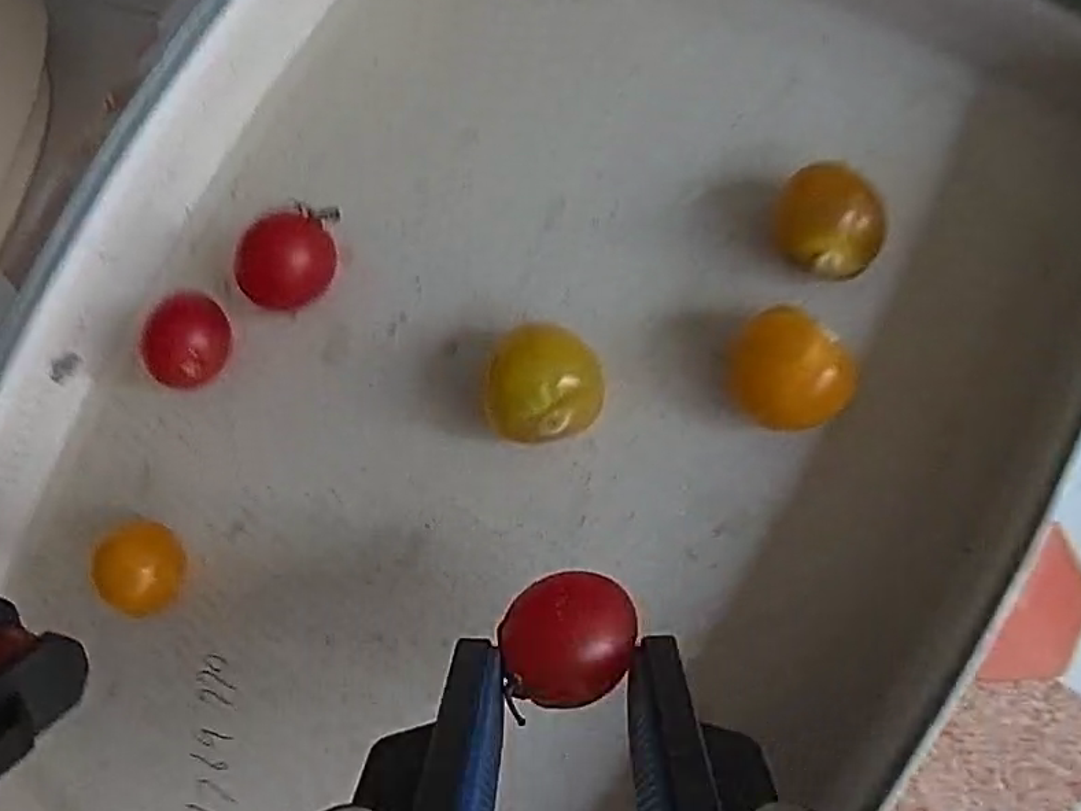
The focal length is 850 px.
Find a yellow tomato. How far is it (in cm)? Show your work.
Position in the image: (546, 376)
Edge pixels: (483, 383), (602, 383)
Size in the image = 602 - 483 = 119 px
True size ≈ 2.1 cm
Depth = focal length × true size / size in the image = 850 × 2.1 / 119 = 15.0 cm
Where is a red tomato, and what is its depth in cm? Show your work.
Position in the image: (568, 636)
Edge pixels: (497, 639), (637, 639)
Size in the image = 637 - 497 = 140 px
True size ≈ 1.9 cm
Depth = focal length × true size / size in the image = 850 × 1.9 / 140 = 11.5 cm
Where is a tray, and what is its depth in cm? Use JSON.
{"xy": [546, 59], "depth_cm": 18.0}
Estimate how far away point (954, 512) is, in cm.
14.1
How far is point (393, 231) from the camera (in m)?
0.182
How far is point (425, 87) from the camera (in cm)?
18.8
